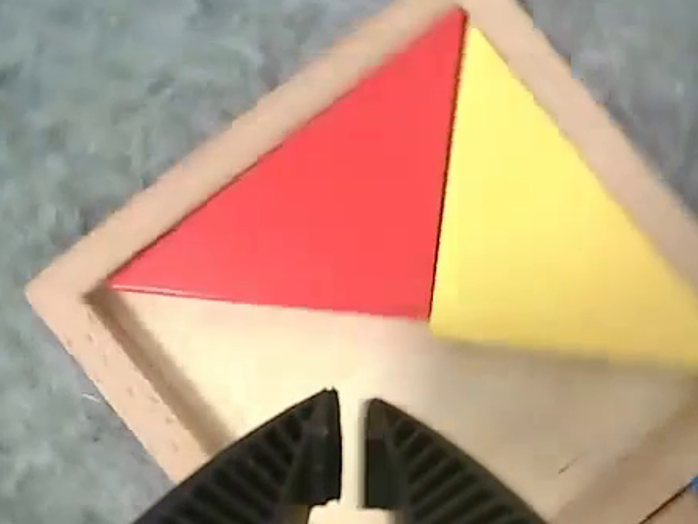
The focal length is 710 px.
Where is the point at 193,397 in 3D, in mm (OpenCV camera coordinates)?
(-35, 30, 160)

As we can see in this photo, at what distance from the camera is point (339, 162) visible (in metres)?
0.156

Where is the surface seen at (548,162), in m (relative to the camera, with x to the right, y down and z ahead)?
(0.043, -0.022, 0.152)

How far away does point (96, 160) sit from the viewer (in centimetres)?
16.8

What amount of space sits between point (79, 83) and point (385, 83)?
2.77 inches

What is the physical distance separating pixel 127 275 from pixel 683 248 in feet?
0.393

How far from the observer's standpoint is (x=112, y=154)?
6.60 inches

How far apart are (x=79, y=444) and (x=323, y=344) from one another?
0.198ft

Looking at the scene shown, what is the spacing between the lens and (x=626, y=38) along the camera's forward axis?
16.0cm

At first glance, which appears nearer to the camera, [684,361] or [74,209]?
[684,361]

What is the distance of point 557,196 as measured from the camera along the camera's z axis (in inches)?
5.97

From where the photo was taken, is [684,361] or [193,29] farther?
[193,29]

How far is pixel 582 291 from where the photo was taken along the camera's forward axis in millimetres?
150

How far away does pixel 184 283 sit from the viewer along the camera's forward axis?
0.510 ft

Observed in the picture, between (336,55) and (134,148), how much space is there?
0.051 meters

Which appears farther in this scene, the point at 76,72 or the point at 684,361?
the point at 76,72

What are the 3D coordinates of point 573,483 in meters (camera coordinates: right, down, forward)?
(0.050, 0.049, 0.152)

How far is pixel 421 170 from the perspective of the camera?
15.4 cm

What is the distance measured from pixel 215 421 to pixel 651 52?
0.129m

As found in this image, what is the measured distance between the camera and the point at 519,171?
0.501 feet

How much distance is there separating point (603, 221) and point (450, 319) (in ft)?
0.128
